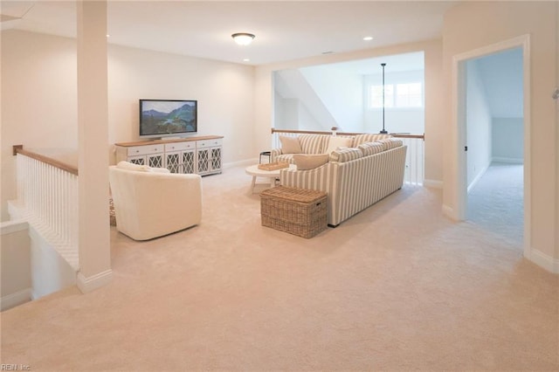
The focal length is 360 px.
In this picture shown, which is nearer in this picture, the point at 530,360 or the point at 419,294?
the point at 530,360

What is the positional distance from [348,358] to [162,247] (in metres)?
2.31

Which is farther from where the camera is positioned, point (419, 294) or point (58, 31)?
point (58, 31)

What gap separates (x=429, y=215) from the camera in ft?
15.3

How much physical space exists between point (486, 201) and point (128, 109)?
6.24 metres

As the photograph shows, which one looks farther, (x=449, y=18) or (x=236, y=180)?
(x=236, y=180)

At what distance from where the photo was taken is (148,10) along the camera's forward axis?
14.1 ft

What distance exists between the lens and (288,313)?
241cm

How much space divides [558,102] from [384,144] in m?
2.69

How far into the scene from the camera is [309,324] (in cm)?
229

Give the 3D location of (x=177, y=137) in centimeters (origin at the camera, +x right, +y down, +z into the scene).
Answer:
(-210, -100, 734)

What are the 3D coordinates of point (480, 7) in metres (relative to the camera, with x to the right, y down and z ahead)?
(2.12, -1.88, 3.75)

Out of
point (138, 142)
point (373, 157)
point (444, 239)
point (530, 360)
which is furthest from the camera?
point (138, 142)

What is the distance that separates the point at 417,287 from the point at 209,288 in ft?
5.29

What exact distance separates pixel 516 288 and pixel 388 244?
3.89ft

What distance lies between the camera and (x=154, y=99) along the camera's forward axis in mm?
6934

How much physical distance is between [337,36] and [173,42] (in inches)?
110

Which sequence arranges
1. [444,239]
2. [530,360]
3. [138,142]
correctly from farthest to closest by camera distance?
[138,142]
[444,239]
[530,360]

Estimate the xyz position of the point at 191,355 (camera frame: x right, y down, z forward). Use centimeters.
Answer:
(-49, 95, 199)

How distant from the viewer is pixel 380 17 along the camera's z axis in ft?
15.6

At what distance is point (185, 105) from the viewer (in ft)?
24.3

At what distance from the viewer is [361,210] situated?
486 centimetres

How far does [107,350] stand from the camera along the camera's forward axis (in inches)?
80.5
